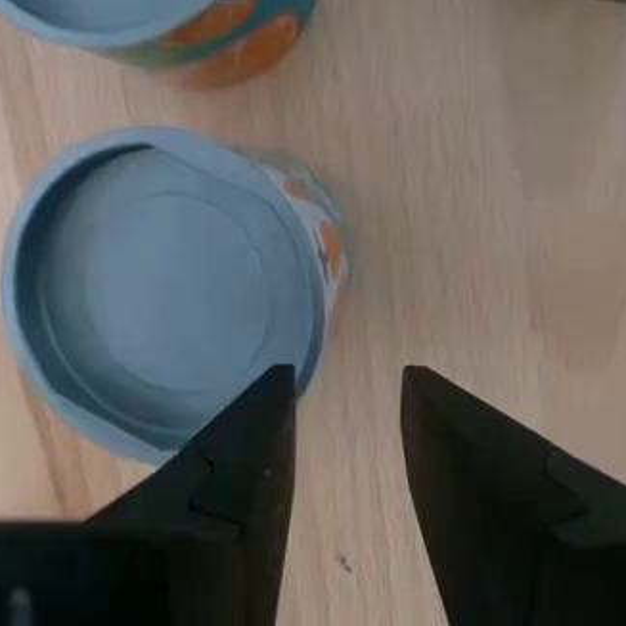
<question>which direction should the robot hand go, and how much, to face the can at <175, 255> straight on
[inches] Positive means left and up.</question>
<answer>1.3, 0.7</answer>
